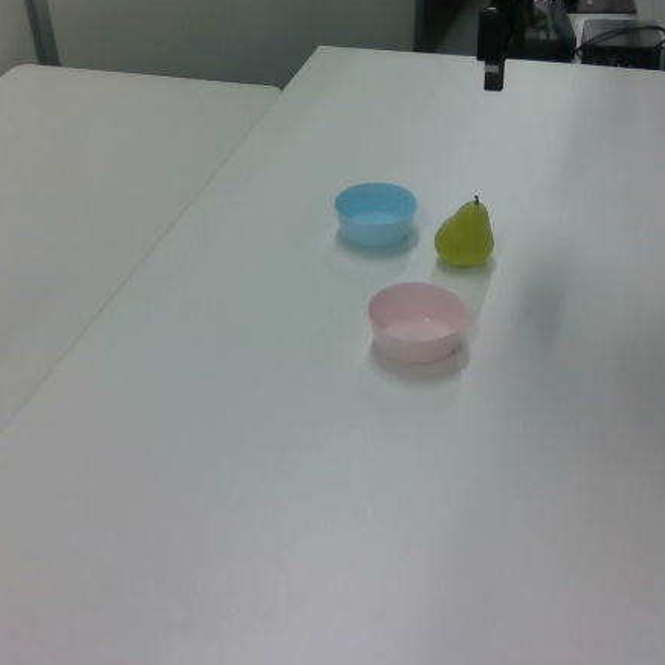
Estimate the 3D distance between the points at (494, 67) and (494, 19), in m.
0.063
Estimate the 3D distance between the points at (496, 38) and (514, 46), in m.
0.128
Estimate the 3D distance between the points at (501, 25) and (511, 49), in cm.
13.6
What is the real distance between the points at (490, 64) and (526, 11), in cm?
8.8
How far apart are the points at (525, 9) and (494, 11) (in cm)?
8.6
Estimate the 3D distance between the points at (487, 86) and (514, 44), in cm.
10.0
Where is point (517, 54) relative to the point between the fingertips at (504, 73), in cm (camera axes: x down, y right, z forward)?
-3.0, 2.3, 2.3
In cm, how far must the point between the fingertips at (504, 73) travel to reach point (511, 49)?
4.5
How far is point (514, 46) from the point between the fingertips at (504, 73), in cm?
4.7
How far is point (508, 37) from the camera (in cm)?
105.4
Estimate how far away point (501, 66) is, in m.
1.069
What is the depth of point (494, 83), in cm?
107.6
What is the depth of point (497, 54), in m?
1.037
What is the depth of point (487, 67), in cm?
107.0
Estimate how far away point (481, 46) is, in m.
1.041
